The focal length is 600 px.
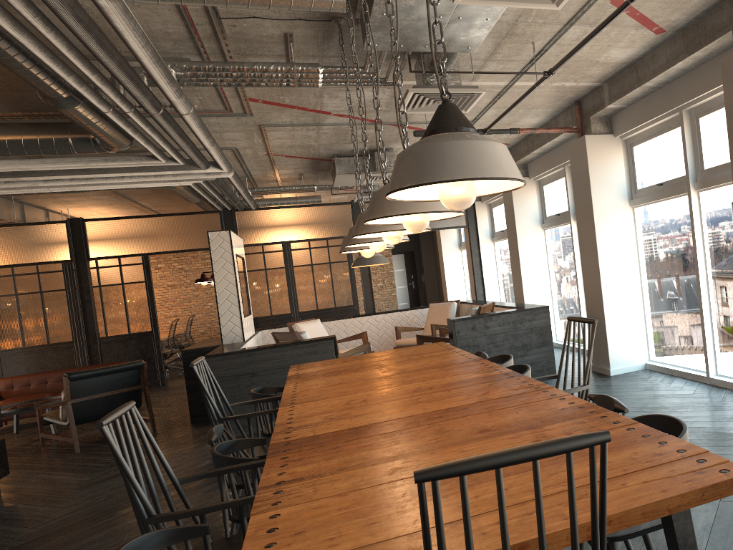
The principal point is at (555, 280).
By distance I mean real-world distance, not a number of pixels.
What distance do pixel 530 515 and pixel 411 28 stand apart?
3223 mm

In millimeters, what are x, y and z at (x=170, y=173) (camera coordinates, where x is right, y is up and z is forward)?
(-4027, 1120, 6217)

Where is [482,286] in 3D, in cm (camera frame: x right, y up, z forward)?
(-134, -9, 1101)

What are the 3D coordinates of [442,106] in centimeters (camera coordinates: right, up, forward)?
(-29, 44, 151)

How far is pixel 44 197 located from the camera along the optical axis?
28.4 feet

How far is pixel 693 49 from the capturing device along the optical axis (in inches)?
189

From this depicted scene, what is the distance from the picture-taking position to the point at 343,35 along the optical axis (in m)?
4.22

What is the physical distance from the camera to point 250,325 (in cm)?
757

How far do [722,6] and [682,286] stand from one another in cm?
268

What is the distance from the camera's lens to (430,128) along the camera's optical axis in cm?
149

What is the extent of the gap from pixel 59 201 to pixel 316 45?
7.58 metres

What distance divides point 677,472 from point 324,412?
1.78 metres

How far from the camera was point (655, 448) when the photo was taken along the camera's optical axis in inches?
66.1

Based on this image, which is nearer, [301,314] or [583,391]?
[583,391]

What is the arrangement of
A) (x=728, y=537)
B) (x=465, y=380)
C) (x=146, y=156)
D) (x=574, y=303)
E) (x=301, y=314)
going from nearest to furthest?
(x=728, y=537)
(x=465, y=380)
(x=146, y=156)
(x=574, y=303)
(x=301, y=314)

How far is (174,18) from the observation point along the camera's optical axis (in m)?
3.69

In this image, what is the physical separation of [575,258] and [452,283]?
679 cm

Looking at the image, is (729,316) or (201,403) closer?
(729,316)

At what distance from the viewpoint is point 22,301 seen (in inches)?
366

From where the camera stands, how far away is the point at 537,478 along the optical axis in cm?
106

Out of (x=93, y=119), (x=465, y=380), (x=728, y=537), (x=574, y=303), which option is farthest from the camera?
(x=574, y=303)

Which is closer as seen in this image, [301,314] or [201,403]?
[201,403]

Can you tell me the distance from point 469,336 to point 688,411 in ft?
8.99
